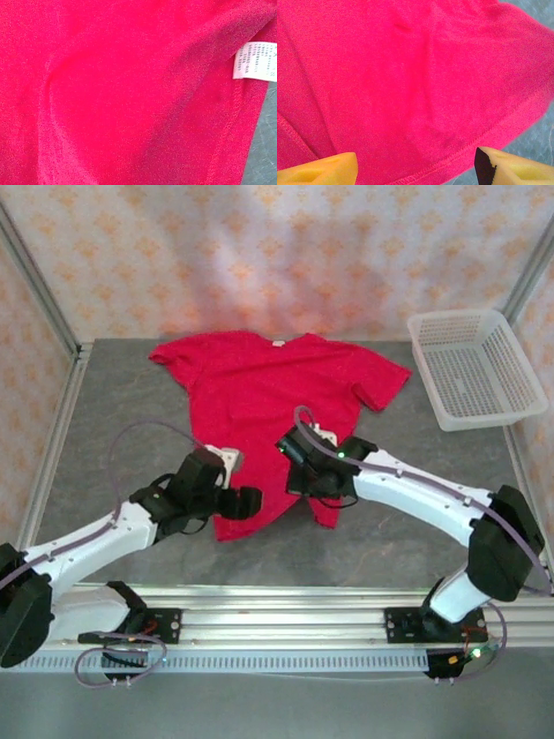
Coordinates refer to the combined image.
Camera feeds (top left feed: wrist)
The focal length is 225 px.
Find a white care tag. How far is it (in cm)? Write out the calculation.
Pixel: (257, 60)
Endpoints: (256, 79), (259, 41)
Size in pixels = √((259 − 256)² + (79 − 41)²) = 38 px
Physical size ≈ 3.0 cm
Distance = focal length × physical size / size in pixels = 225 × 3.0 / 38 = 17.8 cm
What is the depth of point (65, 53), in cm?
19.8
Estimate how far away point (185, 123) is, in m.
0.184
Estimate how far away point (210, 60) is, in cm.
17.7
